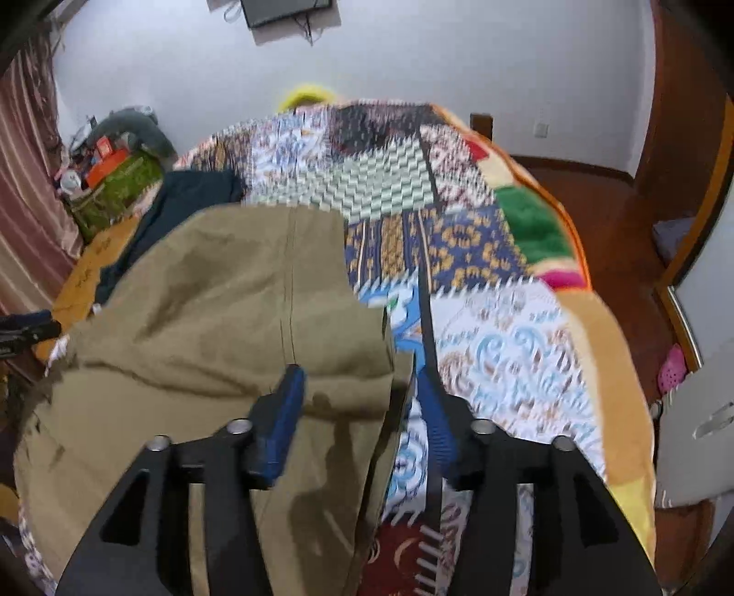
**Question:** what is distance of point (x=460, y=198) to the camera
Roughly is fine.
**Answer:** 0.32 m.

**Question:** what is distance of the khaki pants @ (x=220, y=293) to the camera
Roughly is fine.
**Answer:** 0.24 m.

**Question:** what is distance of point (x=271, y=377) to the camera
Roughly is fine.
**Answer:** 0.17 m.

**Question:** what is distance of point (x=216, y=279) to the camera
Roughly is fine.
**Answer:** 0.25 m.

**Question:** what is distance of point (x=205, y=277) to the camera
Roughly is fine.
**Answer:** 0.24 m.

